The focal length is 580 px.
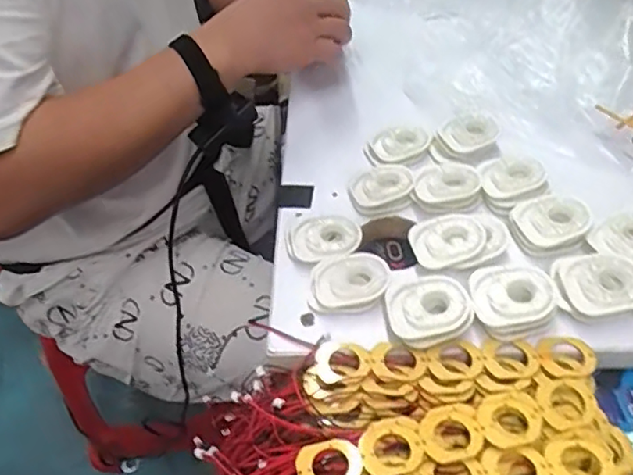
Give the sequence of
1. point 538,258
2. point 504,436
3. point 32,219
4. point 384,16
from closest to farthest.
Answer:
point 504,436 → point 538,258 → point 32,219 → point 384,16

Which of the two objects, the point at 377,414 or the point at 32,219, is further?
the point at 32,219

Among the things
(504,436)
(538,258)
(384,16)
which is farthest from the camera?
(384,16)

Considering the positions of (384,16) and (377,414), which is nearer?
(377,414)

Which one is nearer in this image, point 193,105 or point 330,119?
point 193,105

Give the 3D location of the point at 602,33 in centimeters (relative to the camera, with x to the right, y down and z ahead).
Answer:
(28.2, -20.1, 57.2)

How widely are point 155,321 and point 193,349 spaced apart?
5.7cm

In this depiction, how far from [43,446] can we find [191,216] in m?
0.763

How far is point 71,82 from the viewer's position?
0.540 m

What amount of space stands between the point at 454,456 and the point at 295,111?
0.409 metres

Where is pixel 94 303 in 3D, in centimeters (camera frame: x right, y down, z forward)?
(-26.8, 8.0, 70.0)

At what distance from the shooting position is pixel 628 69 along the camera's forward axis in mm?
529

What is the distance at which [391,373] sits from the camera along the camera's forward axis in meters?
0.398

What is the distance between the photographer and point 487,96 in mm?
591

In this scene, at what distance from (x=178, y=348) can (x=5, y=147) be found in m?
0.320

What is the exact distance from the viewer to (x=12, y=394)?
130.0cm

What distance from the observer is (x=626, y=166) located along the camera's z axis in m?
0.527

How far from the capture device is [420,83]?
631mm

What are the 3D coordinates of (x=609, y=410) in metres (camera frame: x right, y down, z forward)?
(0.209, 0.123, 0.413)

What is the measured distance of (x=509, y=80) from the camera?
0.585 m

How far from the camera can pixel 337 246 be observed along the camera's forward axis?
0.476 m

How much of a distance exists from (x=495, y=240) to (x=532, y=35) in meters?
0.247

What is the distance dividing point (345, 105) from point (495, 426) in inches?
15.62
